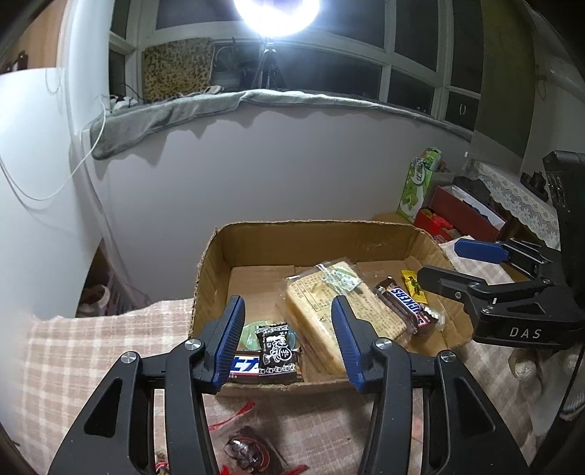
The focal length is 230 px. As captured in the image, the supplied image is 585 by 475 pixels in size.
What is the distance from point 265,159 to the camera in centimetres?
58.4

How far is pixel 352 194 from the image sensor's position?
0.77m

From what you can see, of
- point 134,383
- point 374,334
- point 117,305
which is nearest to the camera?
point 134,383

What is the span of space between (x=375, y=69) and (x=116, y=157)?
1.64m

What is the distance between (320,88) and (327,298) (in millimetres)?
1421

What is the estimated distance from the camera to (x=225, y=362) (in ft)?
0.25

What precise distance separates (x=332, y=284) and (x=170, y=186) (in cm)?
51.1

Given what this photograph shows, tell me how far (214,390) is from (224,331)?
0.03 meters

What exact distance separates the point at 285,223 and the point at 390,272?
15.4 centimetres

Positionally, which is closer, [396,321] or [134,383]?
[134,383]

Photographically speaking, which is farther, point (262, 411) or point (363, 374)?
point (262, 411)

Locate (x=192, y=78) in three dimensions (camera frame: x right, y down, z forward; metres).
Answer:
(-0.497, -0.809, 0.846)

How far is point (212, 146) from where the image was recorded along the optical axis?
51.1cm

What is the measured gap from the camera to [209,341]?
0.08m

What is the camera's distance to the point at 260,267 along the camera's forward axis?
0.27 metres

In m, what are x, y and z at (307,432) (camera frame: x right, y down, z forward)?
(0.013, 0.160, 0.134)

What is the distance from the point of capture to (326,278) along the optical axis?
0.21m

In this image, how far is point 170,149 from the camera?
0.47 metres

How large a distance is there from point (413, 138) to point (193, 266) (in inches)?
36.21

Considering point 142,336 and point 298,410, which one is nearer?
point 298,410

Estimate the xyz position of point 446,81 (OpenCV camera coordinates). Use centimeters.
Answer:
(140.8, -142.8, 131.0)

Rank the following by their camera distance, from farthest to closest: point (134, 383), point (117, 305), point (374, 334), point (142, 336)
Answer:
1. point (117, 305)
2. point (142, 336)
3. point (374, 334)
4. point (134, 383)

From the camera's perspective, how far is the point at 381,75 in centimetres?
122.9
